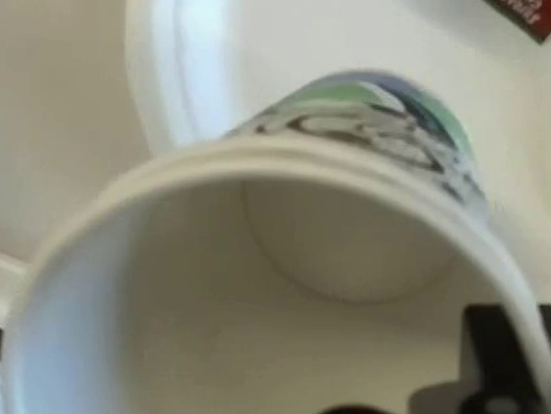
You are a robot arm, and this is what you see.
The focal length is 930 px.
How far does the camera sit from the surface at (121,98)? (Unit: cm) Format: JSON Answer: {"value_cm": 32.5}
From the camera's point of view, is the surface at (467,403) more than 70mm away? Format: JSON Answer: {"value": true}
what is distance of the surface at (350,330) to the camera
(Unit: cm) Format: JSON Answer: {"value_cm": 22.2}
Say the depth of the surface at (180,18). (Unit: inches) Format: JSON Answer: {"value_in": 11.7}
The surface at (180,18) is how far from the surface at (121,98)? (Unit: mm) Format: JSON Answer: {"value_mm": 43}
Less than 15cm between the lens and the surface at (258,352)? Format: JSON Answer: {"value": false}
